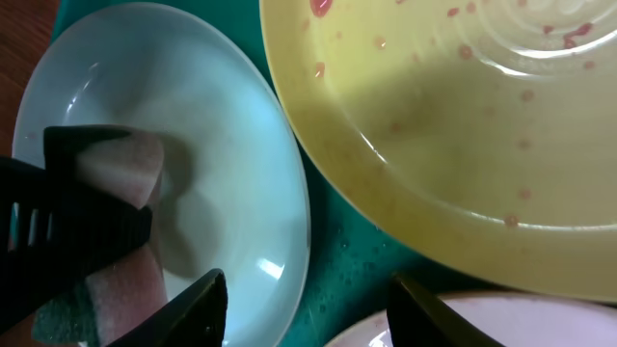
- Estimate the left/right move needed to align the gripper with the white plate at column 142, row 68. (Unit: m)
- 0.089 metres left
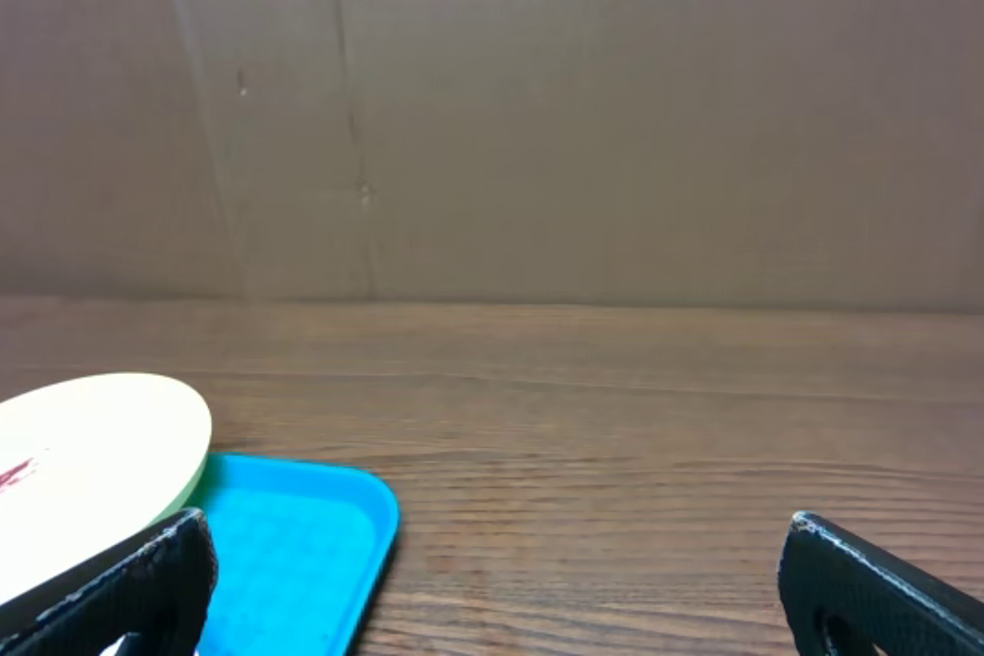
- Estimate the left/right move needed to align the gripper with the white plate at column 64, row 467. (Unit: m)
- 0.278 metres left
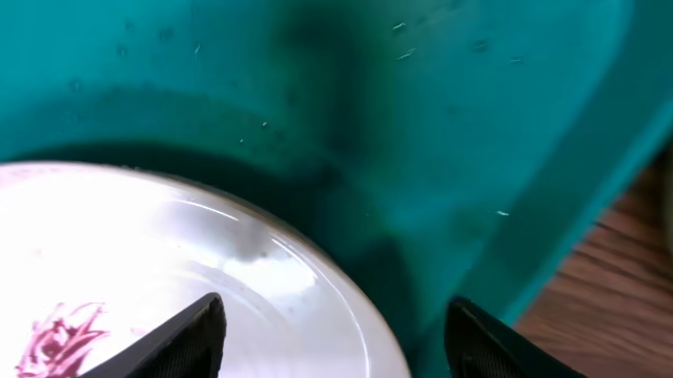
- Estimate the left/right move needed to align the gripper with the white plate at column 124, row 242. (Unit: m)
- 0.066 metres left
